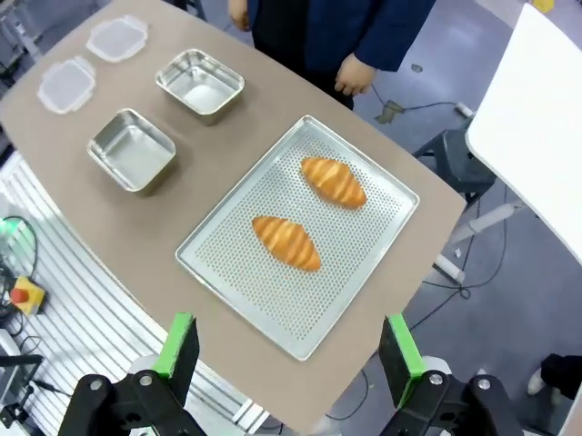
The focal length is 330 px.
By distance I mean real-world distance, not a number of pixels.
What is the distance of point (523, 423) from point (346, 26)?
85.80 inches

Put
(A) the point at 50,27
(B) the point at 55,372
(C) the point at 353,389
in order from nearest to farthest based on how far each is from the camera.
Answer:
(B) the point at 55,372, (C) the point at 353,389, (A) the point at 50,27

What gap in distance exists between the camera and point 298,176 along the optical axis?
654 millimetres

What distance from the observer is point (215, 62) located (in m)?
0.66

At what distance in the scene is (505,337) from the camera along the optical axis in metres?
1.47

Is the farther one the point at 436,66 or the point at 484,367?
the point at 436,66

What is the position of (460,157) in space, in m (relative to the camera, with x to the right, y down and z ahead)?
(0.717, -0.285, 1.254)

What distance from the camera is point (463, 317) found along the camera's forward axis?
1.49 meters

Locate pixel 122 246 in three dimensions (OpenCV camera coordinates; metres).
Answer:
(-0.331, 0.043, 0.586)

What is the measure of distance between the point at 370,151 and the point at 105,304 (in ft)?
2.31

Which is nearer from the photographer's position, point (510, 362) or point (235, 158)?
point (235, 158)

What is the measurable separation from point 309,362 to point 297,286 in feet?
0.47

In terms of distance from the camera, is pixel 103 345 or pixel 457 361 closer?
pixel 103 345

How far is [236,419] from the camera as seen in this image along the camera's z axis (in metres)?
0.64

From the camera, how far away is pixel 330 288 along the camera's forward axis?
0.60 m

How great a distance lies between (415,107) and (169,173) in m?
1.68

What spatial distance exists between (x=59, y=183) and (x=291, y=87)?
1.893 feet

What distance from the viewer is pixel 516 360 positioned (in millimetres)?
1441

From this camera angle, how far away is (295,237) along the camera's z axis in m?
0.57

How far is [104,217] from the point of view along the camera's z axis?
598mm

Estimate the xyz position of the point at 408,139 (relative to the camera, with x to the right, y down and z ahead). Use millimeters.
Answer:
(674, -491, 1773)

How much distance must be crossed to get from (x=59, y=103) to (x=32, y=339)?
62.2cm

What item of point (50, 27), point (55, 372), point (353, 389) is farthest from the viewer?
point (50, 27)
